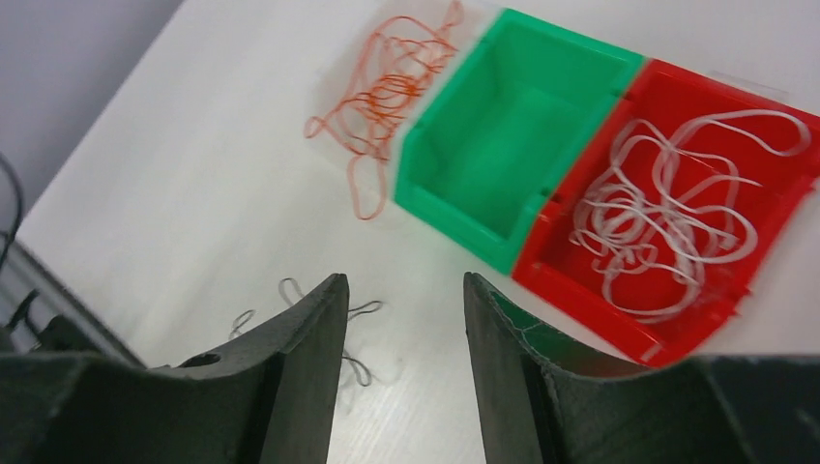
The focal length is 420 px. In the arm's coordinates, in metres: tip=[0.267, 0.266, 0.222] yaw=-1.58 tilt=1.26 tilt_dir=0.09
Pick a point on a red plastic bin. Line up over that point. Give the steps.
Red plastic bin: at (673, 96)
Where the gripper would land: (483, 340)
Gap right in the image ≈ 0.151 m
Gap up in the image ≈ 0.153 m
Image right, in the arm's axes = (cos(yaw), sin(yaw)) = (cos(-1.58), sin(-1.58)) = (-0.009, -1.000)
Image up, in the arm's axes = (-sin(yaw), cos(yaw)) = (1.000, -0.009)
Move = gap right × image right + gap up × image up = 0.151 × (-0.009, -1.000) + 0.153 × (1.000, -0.009) = (0.152, -0.152) m
Target = tip + move = (0.267, 0.266) + (0.152, -0.152) = (0.419, 0.114) m
Distance to move = √(0.152² + (-0.152)²) = 0.215 m
Lined up before the move (within 0.02 m)? 0.215 ≥ 0.02, so no
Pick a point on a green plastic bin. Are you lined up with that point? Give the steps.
Green plastic bin: at (496, 139)
Where the gripper would land: (483, 340)
Gap right in the image ≈ 0.024 m
Gap up in the image ≈ 0.181 m
Image right, in the arm's axes = (cos(yaw), sin(yaw)) = (cos(-1.58), sin(-1.58)) = (-0.009, -1.000)
Image up, in the arm's axes = (-sin(yaw), cos(yaw)) = (1.000, -0.009)
Move = gap right × image right + gap up × image up = 0.024 × (-0.009, -1.000) + 0.181 × (1.000, -0.009) = (0.181, -0.026) m
Target = tip + move = (0.267, 0.266) + (0.181, -0.026) = (0.448, 0.240) m
Distance to move = √(0.181² + (-0.026)²) = 0.183 m
Lined up (within 0.02 m)? 0.183 ≥ 0.02, so no
